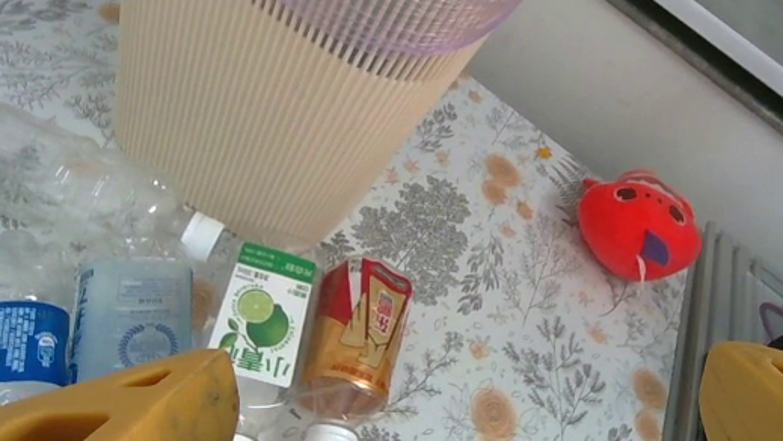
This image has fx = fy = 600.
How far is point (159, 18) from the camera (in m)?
0.331
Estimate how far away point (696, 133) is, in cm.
81.8
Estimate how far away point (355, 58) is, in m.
0.318
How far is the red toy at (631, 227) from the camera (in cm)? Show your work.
Physical span ≈ 11.5 cm
Endpoints: (583, 236), (692, 216)
Span in the image = √((692 − 583)² + (236 − 216)²) = 111 px
Depth = focal length × physical span / span in the image = 600 × 11.5 / 111 = 62.2 cm
